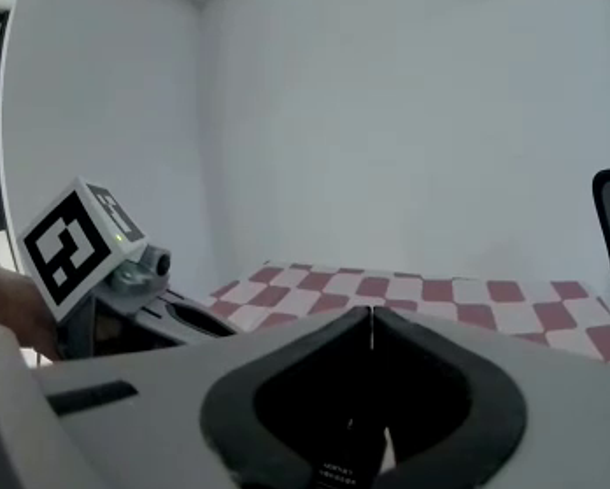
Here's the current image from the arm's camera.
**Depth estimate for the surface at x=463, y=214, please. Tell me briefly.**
The surface at x=463, y=214 is at a depth of 959mm.

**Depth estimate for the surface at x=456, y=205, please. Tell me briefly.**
The estimated depth of the surface at x=456, y=205 from the camera is 961mm.

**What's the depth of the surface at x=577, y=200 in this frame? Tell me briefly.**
In camera coordinates, the surface at x=577, y=200 has a depth of 694mm.

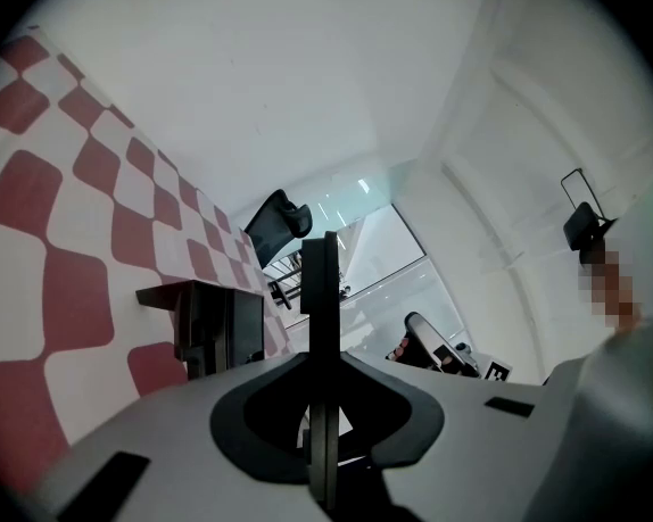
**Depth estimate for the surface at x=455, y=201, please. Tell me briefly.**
The surface at x=455, y=201 is at a depth of 2019mm.

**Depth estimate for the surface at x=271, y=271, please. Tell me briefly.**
The estimated depth of the surface at x=271, y=271 from the camera is 3119mm.

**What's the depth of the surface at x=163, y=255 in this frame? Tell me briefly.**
In camera coordinates, the surface at x=163, y=255 has a depth of 177mm.

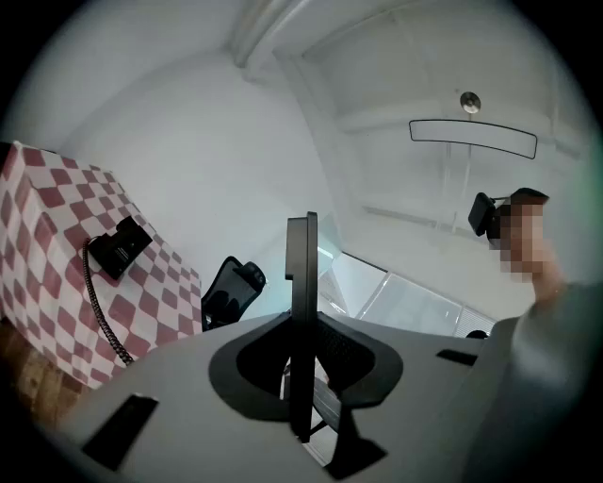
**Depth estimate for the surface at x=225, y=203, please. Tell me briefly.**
The surface at x=225, y=203 is at a depth of 1230mm.

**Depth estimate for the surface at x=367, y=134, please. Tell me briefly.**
The estimated depth of the surface at x=367, y=134 from the camera is 1631mm.

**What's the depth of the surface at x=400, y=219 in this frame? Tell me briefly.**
In camera coordinates, the surface at x=400, y=219 has a depth of 2089mm.

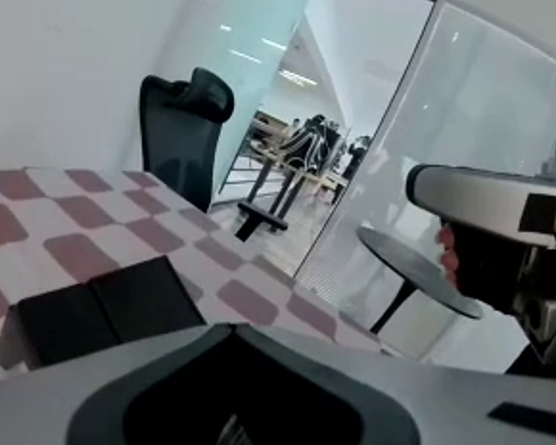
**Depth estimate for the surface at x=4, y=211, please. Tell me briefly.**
The surface at x=4, y=211 is at a depth of 253mm.

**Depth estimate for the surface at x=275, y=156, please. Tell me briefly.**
The estimated depth of the surface at x=275, y=156 from the camera is 2653mm.

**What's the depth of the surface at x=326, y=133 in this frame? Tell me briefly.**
In camera coordinates, the surface at x=326, y=133 has a depth of 2602mm.

